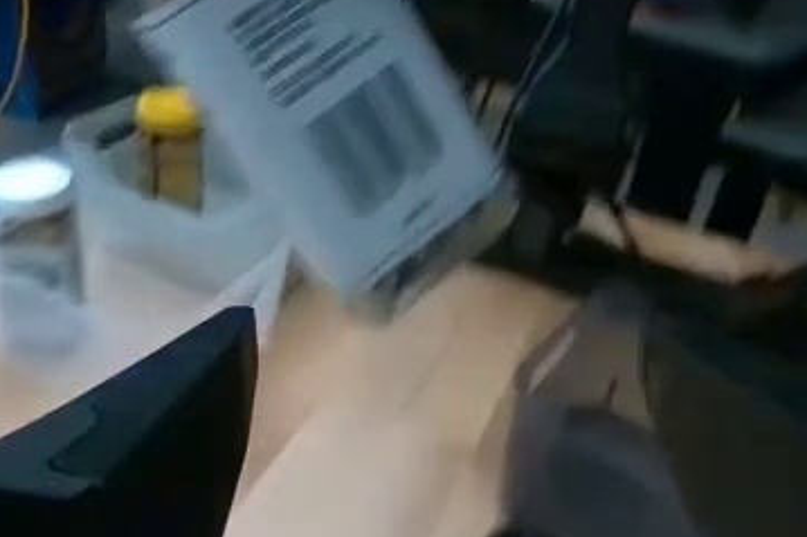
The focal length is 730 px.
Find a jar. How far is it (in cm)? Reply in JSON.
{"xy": [169, 120], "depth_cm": 52.2}
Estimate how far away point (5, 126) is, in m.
3.024
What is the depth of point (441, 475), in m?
0.407
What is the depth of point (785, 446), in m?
0.073
